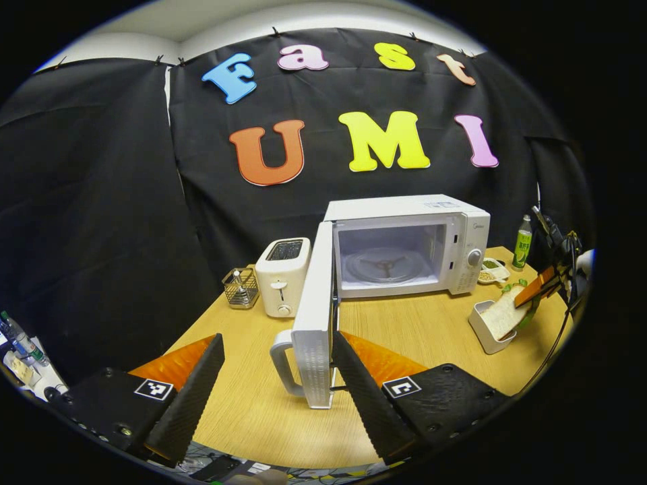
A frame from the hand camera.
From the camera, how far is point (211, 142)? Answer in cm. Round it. Roughly 67 cm.
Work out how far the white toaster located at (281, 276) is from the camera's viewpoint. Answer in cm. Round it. Roughly 43 cm.
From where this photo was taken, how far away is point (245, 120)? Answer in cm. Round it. Roughly 67 cm.
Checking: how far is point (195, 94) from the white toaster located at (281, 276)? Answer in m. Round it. Roughly 0.92 m.
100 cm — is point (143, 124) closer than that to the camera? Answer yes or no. Yes.
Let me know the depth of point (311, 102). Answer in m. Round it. Roughly 0.67 m.
